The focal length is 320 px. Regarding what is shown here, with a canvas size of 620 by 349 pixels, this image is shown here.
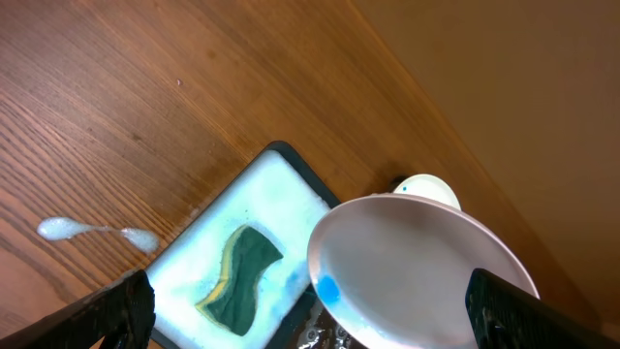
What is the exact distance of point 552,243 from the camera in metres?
0.770

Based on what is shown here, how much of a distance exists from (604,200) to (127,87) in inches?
32.93

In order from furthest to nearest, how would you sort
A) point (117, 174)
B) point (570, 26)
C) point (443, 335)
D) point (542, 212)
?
point (542, 212), point (570, 26), point (117, 174), point (443, 335)

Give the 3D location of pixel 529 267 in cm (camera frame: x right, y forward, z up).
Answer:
(52.0, 74.2, -21.9)

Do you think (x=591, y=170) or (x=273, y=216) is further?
(x=591, y=170)

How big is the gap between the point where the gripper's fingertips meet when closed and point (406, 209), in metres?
0.155

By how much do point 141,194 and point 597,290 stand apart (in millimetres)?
1075

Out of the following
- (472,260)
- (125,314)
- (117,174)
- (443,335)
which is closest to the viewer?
(125,314)

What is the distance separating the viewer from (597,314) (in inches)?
34.45

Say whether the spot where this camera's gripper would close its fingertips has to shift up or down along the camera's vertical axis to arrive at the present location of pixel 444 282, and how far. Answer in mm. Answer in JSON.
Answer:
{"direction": "down", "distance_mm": 53}

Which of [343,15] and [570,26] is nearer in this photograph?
[570,26]

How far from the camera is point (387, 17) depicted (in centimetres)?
57.5

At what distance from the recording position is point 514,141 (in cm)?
61.7

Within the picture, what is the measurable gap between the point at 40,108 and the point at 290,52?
32.9cm

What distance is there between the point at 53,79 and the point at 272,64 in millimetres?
270

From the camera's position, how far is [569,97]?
50.1 cm

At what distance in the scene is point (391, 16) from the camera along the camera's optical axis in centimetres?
56.7

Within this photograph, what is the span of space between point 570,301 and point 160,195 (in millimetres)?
1011

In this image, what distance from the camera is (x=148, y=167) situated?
1.218ft

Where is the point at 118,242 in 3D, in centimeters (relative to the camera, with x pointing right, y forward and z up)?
(-21.3, 34.5, -7.5)

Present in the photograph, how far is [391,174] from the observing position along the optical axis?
56.5 centimetres

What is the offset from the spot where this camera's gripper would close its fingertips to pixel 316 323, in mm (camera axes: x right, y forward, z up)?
(8, 350, -176)

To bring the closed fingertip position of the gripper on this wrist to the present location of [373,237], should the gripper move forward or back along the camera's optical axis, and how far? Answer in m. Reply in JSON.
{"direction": "forward", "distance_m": 0.169}

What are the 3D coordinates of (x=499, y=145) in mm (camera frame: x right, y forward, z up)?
(388, 645, 61)

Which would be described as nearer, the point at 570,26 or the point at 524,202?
the point at 570,26

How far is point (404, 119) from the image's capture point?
1.988 feet

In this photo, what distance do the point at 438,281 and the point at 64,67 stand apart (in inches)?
17.25
